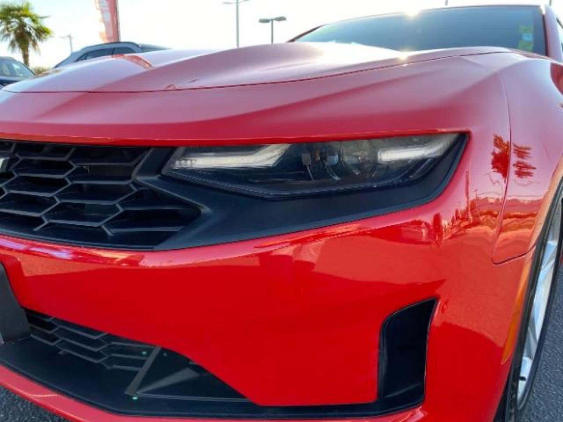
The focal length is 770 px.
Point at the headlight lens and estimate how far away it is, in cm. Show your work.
Location: (311, 165)
Endpoints: (164, 171), (452, 144)
Size in pixels = sqrt((452 - 164)**2 + (171 - 144)**2) = 289 px
Real size ~ 53.1 cm
Distance = focal length * real size / size in pixels = 770 * 53.1 / 289 = 141.5 cm
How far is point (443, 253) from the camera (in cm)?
133.3
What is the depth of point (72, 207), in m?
1.563
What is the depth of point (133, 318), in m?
1.432
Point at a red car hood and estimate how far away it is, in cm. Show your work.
Location: (227, 66)
Endpoints: (11, 86), (504, 49)
Size in pixels = sqrt((504 - 11)**2 + (86 - 49)**2) = 494 px
Real size ~ 107.8 cm
Distance = focal length * real size / size in pixels = 770 * 107.8 / 494 = 168.0 cm
